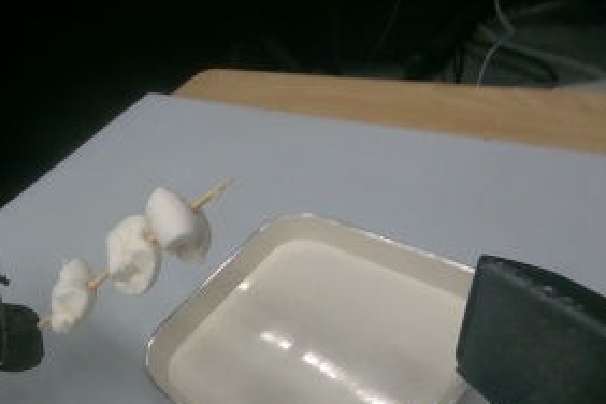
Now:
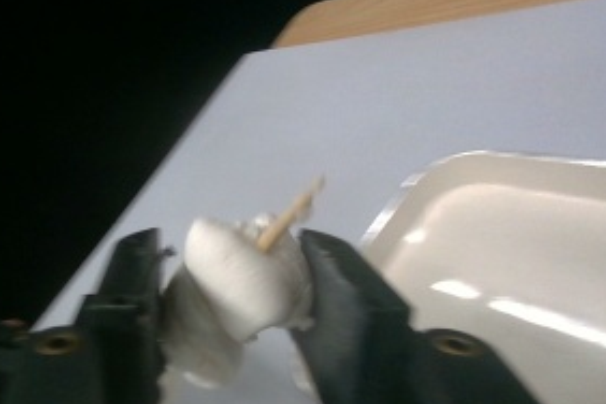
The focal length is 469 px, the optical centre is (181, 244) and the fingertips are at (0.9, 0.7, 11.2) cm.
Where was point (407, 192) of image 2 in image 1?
[254, 237]
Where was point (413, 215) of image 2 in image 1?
[261, 257]
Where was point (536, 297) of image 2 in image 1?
[332, 351]
